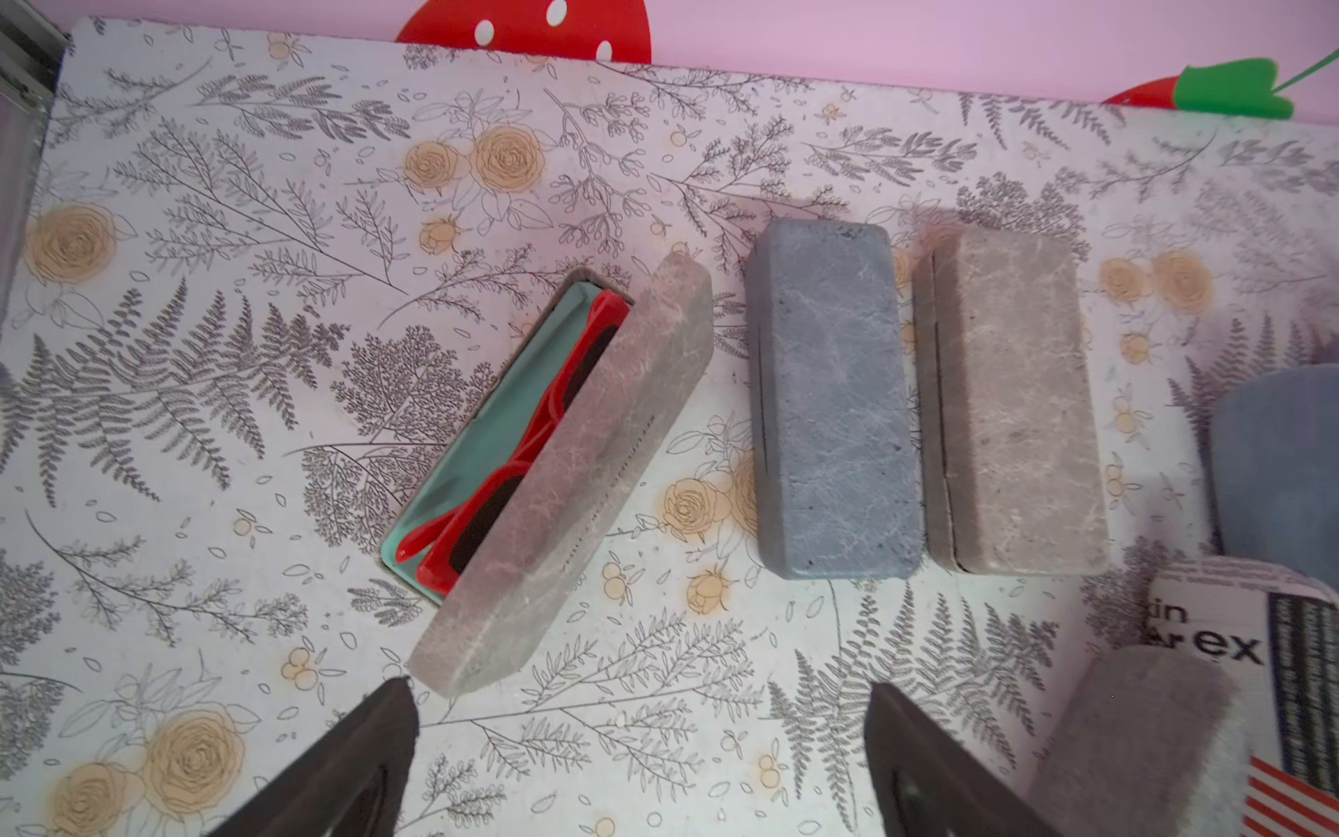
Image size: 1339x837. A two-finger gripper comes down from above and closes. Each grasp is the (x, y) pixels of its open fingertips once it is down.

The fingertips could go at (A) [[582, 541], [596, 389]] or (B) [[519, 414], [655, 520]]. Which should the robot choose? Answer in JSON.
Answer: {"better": "B", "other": "too_narrow"}

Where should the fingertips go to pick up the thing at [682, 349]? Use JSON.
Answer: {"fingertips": [[535, 432], [637, 503]]}

